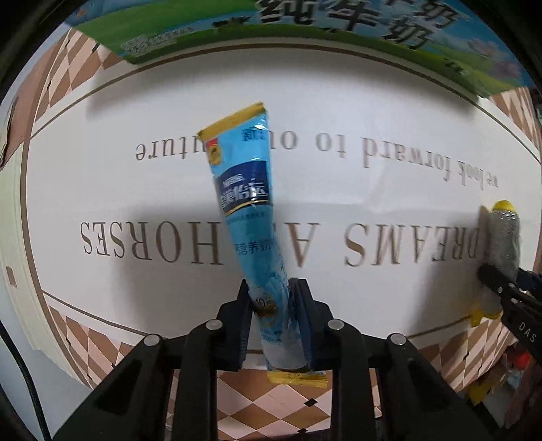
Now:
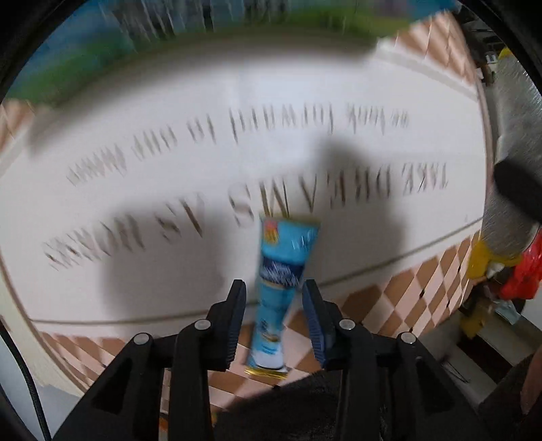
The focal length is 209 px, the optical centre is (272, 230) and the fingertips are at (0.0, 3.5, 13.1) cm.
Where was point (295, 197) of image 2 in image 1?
[406, 243]
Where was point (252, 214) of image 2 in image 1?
[364, 254]
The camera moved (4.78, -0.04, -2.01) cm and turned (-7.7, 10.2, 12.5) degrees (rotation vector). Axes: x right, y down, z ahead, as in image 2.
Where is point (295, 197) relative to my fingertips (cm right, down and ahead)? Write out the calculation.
In image 1: (406, 243)
Lens distortion: too large to triangulate
Depth by eye ≈ 14.8 cm
Right of the camera = (x - centre x) · depth / focal length = (295 - 272) · 14.8 / 209 = 1.6 cm
Down from the camera = (y - centre y) · depth / focal length = (197 - 230) · 14.8 / 209 = -2.3 cm
Offset = (right, down, depth) - fingertips = (1.6, -2.3, 14.8) - (0.0, 3.5, 13.1) = (1.6, -5.8, 1.7) cm
Between the fingers? no
